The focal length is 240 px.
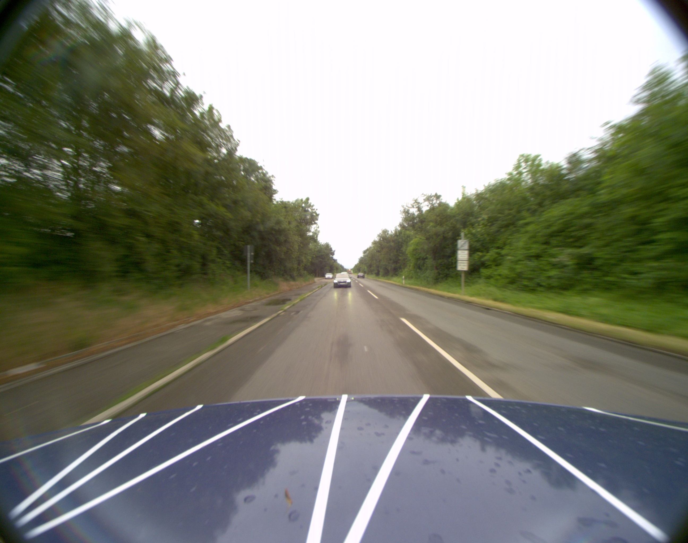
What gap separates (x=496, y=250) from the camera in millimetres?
17285

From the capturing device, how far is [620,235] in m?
9.42

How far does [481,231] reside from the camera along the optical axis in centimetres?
1769

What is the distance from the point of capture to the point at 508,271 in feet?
46.4

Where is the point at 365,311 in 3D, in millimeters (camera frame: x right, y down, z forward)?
(838, 1540, 9861)

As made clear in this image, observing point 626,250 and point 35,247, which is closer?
point 35,247

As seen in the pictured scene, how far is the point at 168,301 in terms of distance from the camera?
8232mm

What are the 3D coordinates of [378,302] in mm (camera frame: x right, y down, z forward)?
(1757, 1485, 12793)

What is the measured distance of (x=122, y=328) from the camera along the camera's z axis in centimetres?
555

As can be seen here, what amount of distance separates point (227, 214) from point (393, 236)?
3897 centimetres

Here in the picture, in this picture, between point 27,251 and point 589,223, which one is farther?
point 589,223

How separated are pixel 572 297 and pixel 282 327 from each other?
39.5ft

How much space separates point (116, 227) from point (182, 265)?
3.19m

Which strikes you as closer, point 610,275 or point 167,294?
point 167,294

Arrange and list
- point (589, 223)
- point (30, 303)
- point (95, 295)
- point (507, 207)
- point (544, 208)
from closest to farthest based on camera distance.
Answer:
1. point (30, 303)
2. point (95, 295)
3. point (589, 223)
4. point (544, 208)
5. point (507, 207)

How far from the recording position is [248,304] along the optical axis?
12.1 meters

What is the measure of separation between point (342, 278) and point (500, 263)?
44.6 feet

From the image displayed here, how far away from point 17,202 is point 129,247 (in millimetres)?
3025

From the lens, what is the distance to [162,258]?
9683 mm

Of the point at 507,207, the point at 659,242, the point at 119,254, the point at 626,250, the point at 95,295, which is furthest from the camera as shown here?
the point at 507,207

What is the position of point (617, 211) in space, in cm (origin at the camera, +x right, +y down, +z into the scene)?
(1194, -273, 1061)

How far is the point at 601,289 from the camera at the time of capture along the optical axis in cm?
978

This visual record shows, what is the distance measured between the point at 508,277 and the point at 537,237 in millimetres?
2598
